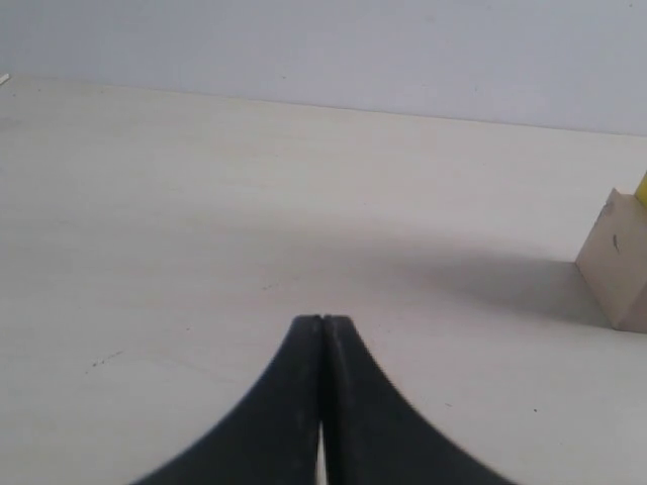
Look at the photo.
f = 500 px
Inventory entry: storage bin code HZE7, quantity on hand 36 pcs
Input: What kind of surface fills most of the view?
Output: A pale, flat tabletop
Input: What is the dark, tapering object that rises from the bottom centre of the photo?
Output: It is the gripper that the camera is mounted with.
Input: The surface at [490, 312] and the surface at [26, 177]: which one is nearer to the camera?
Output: surface at [490, 312]
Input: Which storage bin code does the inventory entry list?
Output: HZE7
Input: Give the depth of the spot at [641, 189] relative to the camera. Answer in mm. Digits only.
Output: 384
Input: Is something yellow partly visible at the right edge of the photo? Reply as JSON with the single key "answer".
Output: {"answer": "yes"}
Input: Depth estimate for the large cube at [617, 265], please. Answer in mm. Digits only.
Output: 387
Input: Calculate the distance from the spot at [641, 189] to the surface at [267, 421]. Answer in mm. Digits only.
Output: 403
